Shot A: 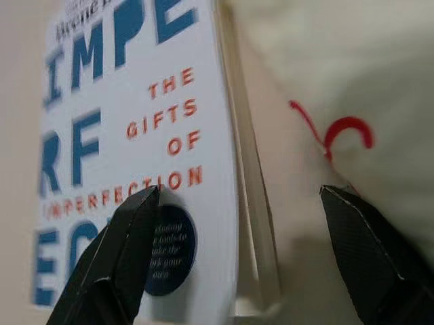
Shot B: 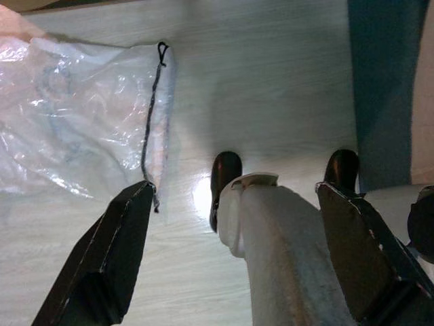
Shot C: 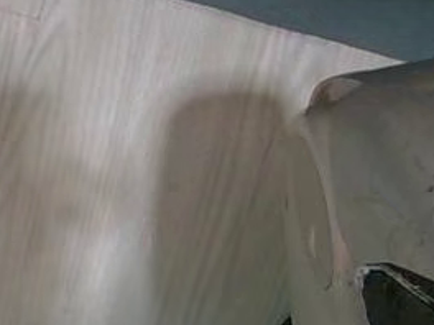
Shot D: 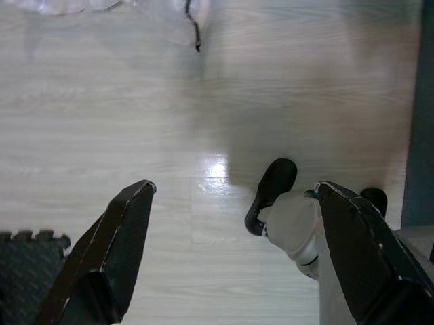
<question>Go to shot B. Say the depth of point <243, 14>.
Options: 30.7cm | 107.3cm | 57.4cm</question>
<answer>57.4cm</answer>
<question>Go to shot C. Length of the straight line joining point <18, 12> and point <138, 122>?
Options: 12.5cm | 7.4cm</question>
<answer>12.5cm</answer>
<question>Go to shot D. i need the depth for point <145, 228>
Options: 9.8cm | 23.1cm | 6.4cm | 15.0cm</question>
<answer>9.8cm</answer>
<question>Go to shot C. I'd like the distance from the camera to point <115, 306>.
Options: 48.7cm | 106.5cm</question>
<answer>48.7cm</answer>
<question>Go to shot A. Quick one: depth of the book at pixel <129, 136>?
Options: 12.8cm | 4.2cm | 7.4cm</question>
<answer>12.8cm</answer>
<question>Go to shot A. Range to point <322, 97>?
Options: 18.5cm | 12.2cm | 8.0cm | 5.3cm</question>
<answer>8.0cm</answer>
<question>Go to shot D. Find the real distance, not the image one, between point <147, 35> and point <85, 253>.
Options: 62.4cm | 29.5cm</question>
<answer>62.4cm</answer>
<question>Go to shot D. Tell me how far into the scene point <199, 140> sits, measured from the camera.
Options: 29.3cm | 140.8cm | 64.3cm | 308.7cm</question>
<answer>64.3cm</answer>
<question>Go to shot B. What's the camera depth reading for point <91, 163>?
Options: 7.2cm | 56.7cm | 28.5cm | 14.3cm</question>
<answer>56.7cm</answer>
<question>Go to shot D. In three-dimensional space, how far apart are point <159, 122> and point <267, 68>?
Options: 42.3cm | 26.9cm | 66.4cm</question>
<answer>26.9cm</answer>
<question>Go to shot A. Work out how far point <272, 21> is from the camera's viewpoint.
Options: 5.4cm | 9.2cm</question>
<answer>9.2cm</answer>
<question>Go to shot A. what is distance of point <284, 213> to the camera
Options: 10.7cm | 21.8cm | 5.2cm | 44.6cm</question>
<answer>10.7cm</answer>
